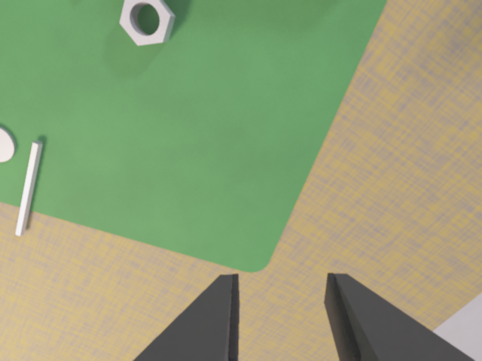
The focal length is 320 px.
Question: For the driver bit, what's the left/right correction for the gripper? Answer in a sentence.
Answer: That's 0.132 metres left.

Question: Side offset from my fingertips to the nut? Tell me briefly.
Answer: About 0.061 metres left, I think.

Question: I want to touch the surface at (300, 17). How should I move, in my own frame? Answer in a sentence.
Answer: 0.012 metres right, 0.078 metres up and 0.082 metres forward to get there.

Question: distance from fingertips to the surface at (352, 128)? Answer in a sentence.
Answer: I estimate 0.094 metres.

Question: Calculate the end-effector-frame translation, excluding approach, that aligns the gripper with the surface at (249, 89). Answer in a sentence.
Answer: That's 0.010 metres left and 0.047 metres up.

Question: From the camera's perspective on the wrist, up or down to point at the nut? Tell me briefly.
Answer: Looks like up.

